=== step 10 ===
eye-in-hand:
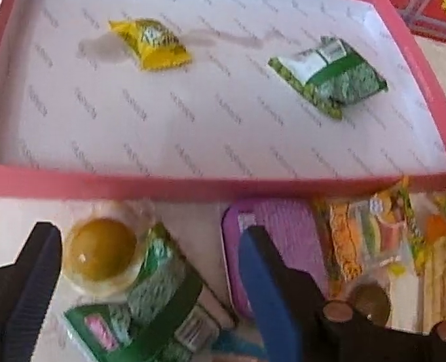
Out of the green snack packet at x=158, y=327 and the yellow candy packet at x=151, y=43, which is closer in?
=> The green snack packet
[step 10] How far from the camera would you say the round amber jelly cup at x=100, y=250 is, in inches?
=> 6.1 inches
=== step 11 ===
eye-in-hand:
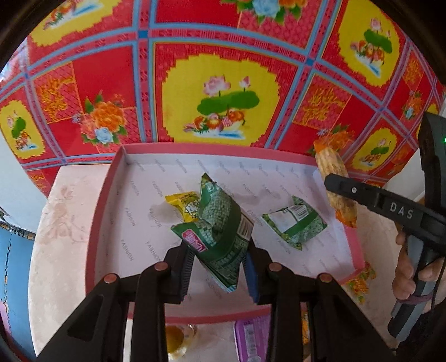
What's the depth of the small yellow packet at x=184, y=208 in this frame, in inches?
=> 6.3 inches
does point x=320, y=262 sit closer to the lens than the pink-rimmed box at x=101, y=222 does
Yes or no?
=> No
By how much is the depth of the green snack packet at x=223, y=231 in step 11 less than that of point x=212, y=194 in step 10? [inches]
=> 4.0 inches
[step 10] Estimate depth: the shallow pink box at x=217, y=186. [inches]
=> 7.1 inches
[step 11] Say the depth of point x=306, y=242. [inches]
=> 7.2 inches
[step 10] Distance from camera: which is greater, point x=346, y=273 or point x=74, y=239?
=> Point x=346, y=273
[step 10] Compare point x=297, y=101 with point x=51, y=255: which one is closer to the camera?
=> Point x=51, y=255
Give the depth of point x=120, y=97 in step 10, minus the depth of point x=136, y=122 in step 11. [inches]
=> 2.7 inches
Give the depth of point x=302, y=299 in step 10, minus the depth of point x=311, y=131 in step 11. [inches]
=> -3.8 inches
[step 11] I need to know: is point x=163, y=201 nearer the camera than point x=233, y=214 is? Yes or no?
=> No
